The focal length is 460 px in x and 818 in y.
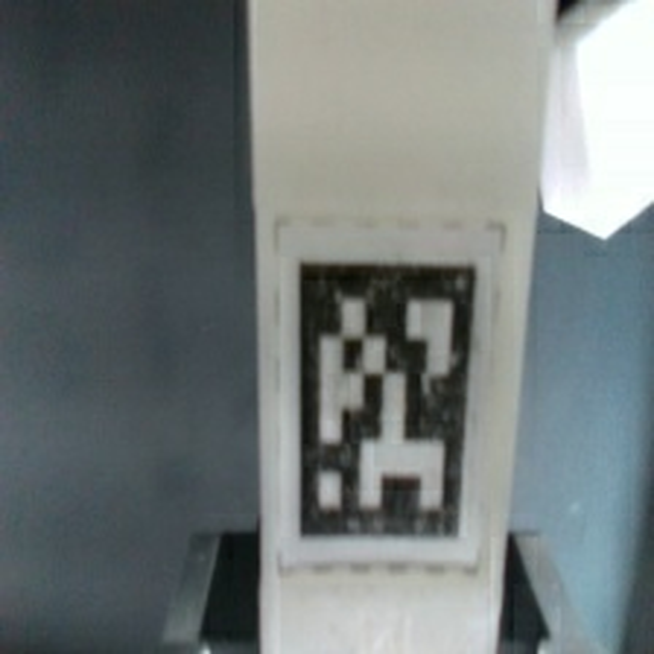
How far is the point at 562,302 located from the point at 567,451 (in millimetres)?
31

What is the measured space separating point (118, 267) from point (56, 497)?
0.155ft

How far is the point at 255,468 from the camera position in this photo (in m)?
0.151

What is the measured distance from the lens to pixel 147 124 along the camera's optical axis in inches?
5.13

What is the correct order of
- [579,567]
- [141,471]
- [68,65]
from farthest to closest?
[579,567], [141,471], [68,65]

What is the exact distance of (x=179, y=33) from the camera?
12.7 centimetres

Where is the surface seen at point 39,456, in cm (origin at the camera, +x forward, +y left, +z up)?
(14.2, 9.0, -2.3)

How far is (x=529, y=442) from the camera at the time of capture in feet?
0.525

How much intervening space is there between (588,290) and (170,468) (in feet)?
0.459

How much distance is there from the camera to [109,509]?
0.484 ft

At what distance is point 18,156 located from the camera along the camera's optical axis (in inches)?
5.05

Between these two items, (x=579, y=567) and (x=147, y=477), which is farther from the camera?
(x=579, y=567)

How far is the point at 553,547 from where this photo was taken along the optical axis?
0.168m

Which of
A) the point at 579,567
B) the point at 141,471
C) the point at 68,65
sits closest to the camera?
the point at 68,65

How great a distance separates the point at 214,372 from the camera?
144 millimetres

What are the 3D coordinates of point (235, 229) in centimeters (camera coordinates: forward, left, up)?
(13.7, 2.9, 1.6)

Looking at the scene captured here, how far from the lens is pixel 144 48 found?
0.127 meters

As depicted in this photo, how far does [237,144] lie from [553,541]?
13.5 centimetres

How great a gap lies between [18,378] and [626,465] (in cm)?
20.2

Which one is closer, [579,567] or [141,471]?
[141,471]

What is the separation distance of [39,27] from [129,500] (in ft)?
0.267

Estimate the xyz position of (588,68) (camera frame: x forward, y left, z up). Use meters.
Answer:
(0.117, -0.065, 0.036)
